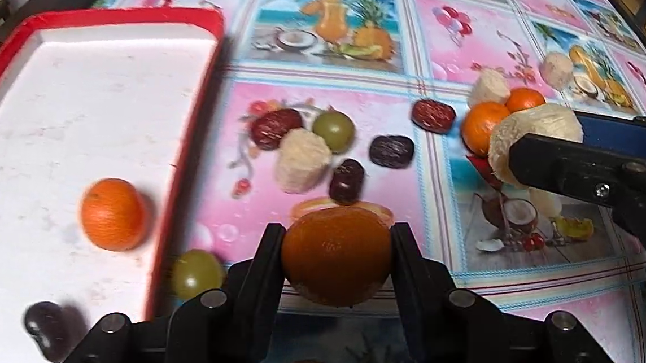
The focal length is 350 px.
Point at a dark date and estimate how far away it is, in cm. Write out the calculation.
Pixel: (389, 151)
Opposite edges: (369, 152), (414, 152)
Size in the image = 414 - 369 = 45 px
Physical size ~ 2.7 cm
Depth = focal length * physical size / size in the image = 350 * 2.7 / 45 = 21.0 cm
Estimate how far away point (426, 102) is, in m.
0.22
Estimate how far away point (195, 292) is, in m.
0.14
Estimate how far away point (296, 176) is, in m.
0.18
